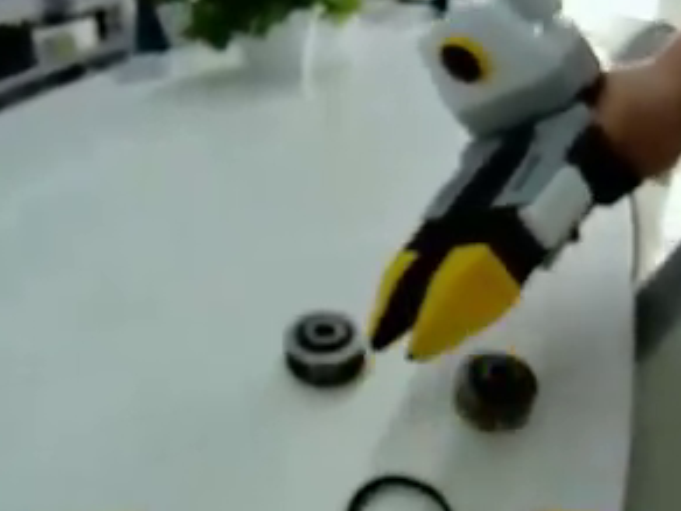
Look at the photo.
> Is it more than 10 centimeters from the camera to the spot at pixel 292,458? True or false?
True.
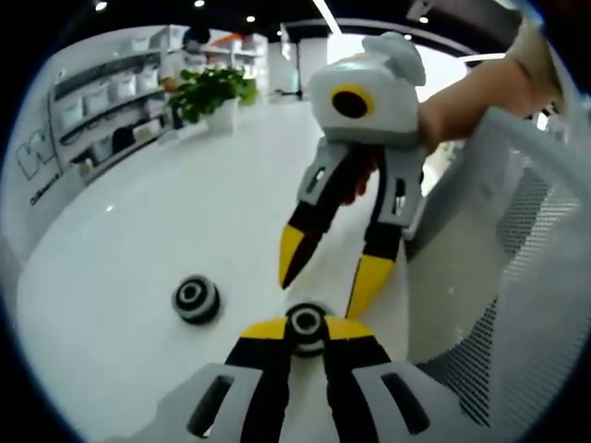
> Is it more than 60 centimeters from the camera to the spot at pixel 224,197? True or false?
False.
